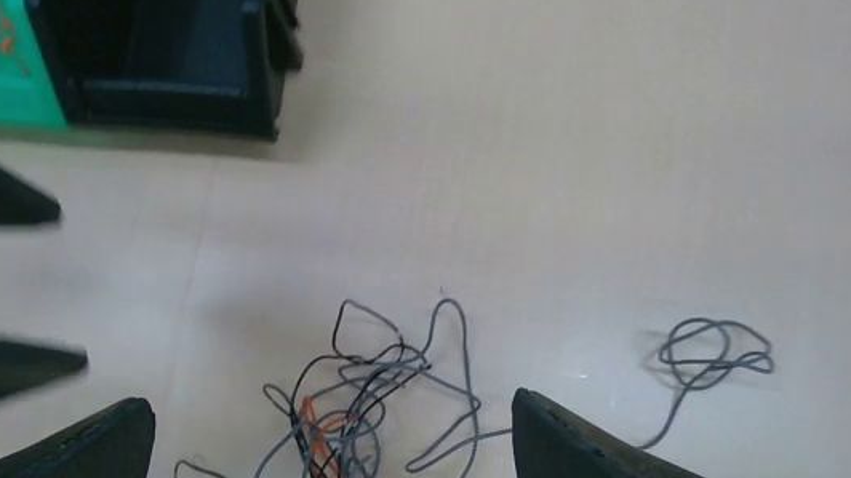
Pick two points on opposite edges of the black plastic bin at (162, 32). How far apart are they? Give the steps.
Actual size ≈ 12.9 cm
Edge pixels: (36, 30), (296, 40)
Size in the image = sqrt((296 - 36)^2 + (40 - 30)^2) = 260 px
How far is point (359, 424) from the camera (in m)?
0.324
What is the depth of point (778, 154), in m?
0.309
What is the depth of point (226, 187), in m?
0.356
